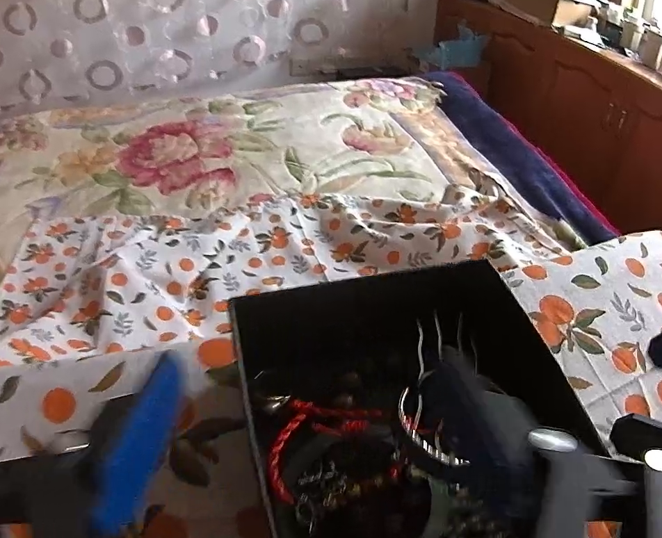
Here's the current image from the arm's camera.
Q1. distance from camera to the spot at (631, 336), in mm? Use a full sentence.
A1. In this image, the depth of the spot at (631, 336) is roughly 239 millimetres.

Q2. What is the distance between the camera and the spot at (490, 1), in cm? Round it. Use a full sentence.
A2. The estimated depth of the spot at (490, 1) from the camera is 151 centimetres.

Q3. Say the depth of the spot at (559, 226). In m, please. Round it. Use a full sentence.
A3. The distance from the camera to the spot at (559, 226) is 0.76 metres.

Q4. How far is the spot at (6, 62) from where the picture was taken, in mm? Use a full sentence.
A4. Relative to the camera, the spot at (6, 62) sits at a depth of 1270 millimetres.

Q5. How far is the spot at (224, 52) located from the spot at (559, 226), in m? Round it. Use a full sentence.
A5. The estimated distance from the spot at (559, 226) to the spot at (224, 52) is 1.54 metres.

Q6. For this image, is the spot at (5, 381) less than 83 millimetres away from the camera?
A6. No

